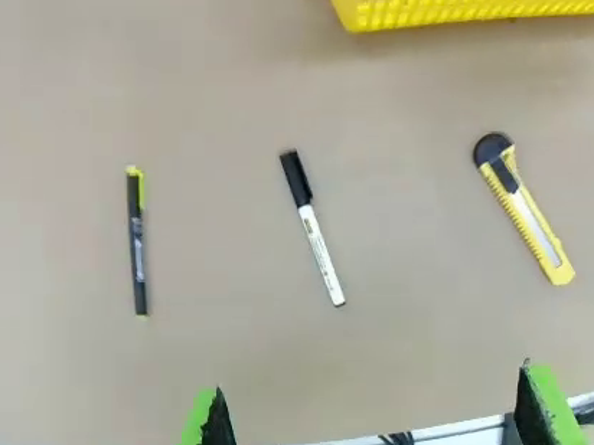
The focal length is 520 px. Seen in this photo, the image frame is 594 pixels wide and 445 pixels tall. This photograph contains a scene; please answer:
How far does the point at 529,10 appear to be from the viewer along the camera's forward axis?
401 mm

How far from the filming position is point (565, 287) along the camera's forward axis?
414 mm

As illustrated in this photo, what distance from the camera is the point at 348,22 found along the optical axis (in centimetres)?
41.0

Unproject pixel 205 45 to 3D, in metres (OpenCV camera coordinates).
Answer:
(-0.086, -0.162, 0.458)

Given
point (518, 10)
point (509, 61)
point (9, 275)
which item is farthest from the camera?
point (9, 275)

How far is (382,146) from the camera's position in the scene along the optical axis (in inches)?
17.18

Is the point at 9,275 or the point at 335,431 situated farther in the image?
the point at 9,275

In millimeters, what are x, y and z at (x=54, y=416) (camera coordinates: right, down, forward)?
(-242, 189, 452)

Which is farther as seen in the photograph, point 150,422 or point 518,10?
point 150,422

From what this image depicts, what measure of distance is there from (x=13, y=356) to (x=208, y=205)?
25.6cm

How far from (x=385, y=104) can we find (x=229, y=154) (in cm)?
14.1

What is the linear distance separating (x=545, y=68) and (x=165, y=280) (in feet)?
1.288

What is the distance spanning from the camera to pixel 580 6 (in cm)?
38.9

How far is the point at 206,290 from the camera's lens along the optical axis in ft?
1.456

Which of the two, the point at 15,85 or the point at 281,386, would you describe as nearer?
the point at 281,386

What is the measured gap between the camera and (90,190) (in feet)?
1.510

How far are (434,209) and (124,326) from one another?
0.958ft

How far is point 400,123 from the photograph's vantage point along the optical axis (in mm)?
436

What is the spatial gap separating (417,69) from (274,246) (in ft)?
0.651

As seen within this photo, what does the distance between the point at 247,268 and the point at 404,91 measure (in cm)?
20.4

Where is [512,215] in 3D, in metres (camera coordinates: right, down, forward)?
(0.182, -0.006, 0.417)

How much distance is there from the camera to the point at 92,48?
47.0cm

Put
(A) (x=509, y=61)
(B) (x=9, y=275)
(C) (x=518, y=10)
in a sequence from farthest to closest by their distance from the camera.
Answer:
(B) (x=9, y=275)
(A) (x=509, y=61)
(C) (x=518, y=10)
